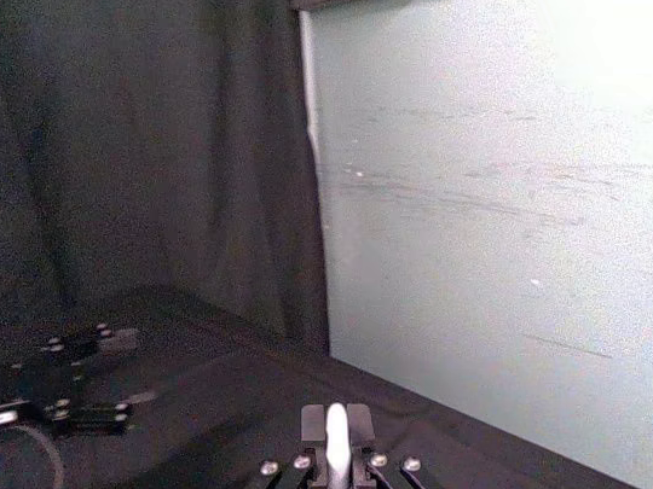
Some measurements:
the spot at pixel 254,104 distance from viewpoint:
87.5 cm
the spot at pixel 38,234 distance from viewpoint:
75.4 cm
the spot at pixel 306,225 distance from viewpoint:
94.4 cm
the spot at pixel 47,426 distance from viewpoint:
34.9 cm
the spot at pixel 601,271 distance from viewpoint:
66.4 cm
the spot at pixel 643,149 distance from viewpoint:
59.6 cm
